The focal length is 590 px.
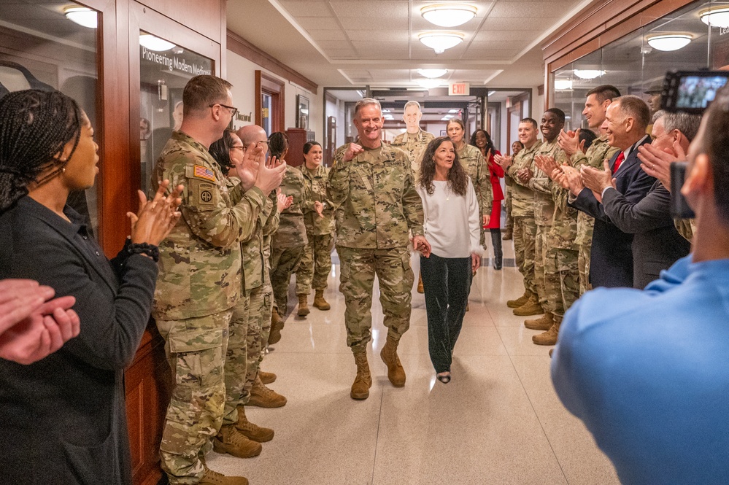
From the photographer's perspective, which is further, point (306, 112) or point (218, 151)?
point (306, 112)

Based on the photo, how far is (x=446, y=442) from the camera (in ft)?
9.63

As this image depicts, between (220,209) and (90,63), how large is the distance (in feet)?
2.32

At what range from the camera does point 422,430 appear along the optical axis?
3066mm

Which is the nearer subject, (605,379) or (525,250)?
(605,379)

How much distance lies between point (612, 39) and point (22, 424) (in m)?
5.52

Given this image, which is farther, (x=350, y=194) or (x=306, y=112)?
(x=306, y=112)

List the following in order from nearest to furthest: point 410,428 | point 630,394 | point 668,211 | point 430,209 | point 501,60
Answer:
point 630,394 < point 668,211 < point 410,428 < point 430,209 < point 501,60

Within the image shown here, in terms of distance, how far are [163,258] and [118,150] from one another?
1.57 ft

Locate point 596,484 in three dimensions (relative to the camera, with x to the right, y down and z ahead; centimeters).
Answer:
(100, 104, 254)

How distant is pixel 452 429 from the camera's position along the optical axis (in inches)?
121

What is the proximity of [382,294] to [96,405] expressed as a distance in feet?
8.04

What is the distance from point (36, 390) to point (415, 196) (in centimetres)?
269

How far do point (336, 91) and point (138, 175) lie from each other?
11806mm

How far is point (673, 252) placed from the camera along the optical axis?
2500 millimetres

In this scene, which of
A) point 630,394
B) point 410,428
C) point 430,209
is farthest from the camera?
point 430,209

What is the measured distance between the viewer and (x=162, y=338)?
252 centimetres

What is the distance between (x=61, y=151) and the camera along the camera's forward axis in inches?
52.0

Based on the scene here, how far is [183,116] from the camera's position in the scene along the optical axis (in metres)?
2.41

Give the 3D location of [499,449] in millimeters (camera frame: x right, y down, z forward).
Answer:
(650, 998, 2850)

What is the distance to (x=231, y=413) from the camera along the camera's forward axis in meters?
2.84

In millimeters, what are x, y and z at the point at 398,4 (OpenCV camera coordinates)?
(330, -2339, 5816)

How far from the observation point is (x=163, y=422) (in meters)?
2.63
